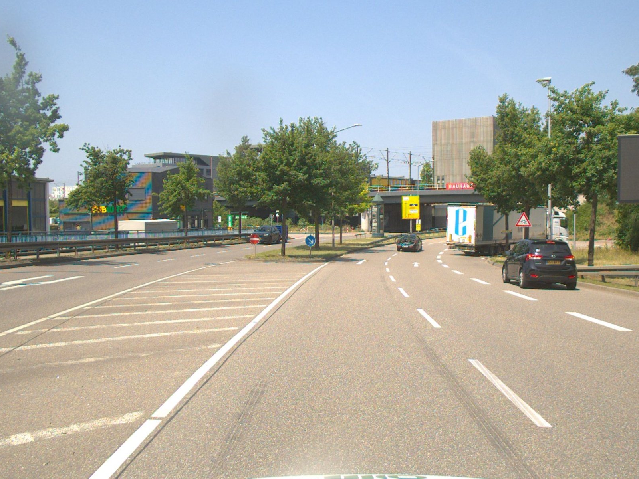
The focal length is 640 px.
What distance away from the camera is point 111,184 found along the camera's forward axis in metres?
37.7

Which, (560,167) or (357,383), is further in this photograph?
(560,167)

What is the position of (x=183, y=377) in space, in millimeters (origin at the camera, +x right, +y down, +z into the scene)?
(-1457, 1410, 6976)

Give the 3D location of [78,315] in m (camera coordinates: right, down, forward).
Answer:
(-4.45, 1.33, 12.09)

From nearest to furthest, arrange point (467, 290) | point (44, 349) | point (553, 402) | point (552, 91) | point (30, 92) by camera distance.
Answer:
1. point (553, 402)
2. point (44, 349)
3. point (467, 290)
4. point (552, 91)
5. point (30, 92)

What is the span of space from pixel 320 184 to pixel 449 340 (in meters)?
26.0

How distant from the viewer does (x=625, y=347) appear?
9.33m

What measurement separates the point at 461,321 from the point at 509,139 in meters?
25.8

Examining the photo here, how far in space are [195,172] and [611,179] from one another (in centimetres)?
3550

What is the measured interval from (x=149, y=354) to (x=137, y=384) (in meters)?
1.64

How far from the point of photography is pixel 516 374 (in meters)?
7.38

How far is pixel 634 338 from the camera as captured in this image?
10.2 meters

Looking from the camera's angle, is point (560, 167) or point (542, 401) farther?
point (560, 167)

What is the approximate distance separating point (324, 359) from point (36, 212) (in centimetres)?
5551

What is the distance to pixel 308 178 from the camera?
35.8m

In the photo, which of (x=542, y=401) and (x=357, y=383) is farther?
(x=357, y=383)

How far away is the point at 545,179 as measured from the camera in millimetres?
27699

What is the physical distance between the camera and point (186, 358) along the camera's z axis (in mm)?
8076

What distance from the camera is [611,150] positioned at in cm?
2288

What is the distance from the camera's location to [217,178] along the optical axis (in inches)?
2418

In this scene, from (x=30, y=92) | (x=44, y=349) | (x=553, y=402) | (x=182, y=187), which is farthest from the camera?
(x=182, y=187)

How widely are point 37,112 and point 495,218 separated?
1423 inches

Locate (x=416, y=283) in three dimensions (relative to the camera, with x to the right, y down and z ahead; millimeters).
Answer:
(3348, 1445, 22186)
